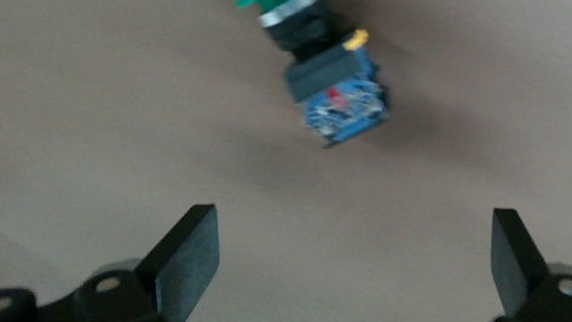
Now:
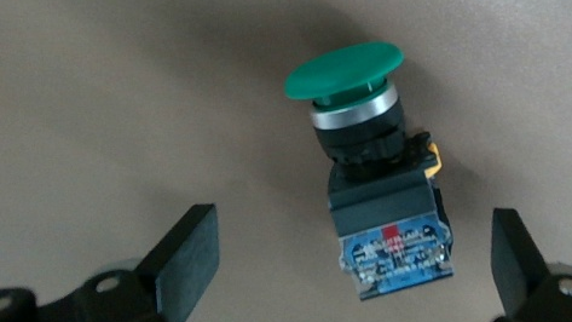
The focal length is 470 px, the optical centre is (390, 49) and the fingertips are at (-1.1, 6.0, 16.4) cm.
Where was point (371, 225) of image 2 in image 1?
[316, 90]
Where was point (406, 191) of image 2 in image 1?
[337, 61]
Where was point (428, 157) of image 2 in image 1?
[351, 33]
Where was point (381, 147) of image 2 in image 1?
[311, 30]
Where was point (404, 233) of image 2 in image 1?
[341, 92]
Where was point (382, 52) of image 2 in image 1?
out of view
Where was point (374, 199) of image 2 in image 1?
[315, 71]
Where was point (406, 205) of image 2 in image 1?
[339, 71]
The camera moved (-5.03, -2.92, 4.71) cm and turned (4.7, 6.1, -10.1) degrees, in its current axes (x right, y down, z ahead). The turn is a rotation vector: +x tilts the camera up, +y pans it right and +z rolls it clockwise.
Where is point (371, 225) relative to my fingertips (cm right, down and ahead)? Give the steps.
In image 1: (316, 90)
Lens distortion: small
Corrected for the turn = (316, 90) rotated by (-4.7, -6.1, 10.1) degrees = (253, 112)
Shift in x = 253 − 371 = -118 px
Pixels from centre = 253 − 390 = -137 px
Depth = (focal length × move right − pixels from centre × move ahead) ÷ shift = (470 × (-5.03) − (-137) × 4.71) ÷ (-118) = (-2364.1 − (-645.27)) ÷ (-118) = -1718.83 ÷ (-118) = 14.6 cm
Right of the camera = (x − centre x) × depth ÷ focal length = (371 − 390) × 14.6 ÷ 470 = -0.6 cm
Down from the camera = (y − centre y) × depth ÷ focal length = (225 − 49) × 14.6 ÷ 470 = 5.5 cm
From the fingertips = (right, down, depth) − fingertips = (-0.6, 5.5, 14.6) − (-1.1, 6.0, 16.4) = (0.5, -0.5, -1.8) cm
Between the fingers? yes
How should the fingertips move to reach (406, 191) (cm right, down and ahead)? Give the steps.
In image 1: (337, 61)
Lens distortion: small
Corrected for the turn = (337, 61) rotated by (-4.7, -6.1, 10.1) degrees = (281, 86)
Shift in x = 281 − 406 = -125 px
Pixels from centre = 281 − 390 = -109 px
Depth = (focal length × move right − pixels from centre × move ahead) ÷ shift = (470 × (-5.03) − (-109) × 4.71) ÷ (-125) = (-2364.1 − (-513.39)) ÷ (-125) = -1850.71 ÷ (-125) = 14.8 cm
Right of the camera = (x − centre x) × depth ÷ focal length = (406 − 390) × 14.8 ÷ 470 = 0.5 cm
Down from the camera = (y − centre y) × depth ÷ focal length = (191 − 49) × 14.8 ÷ 470 = 4.5 cm
From the fingertips = (right, down, depth) − fingertips = (0.5, 4.5, 14.8) − (-1.1, 6.0, 16.4) = (1.6, -1.5, -1.6) cm
Between the fingers? maybe
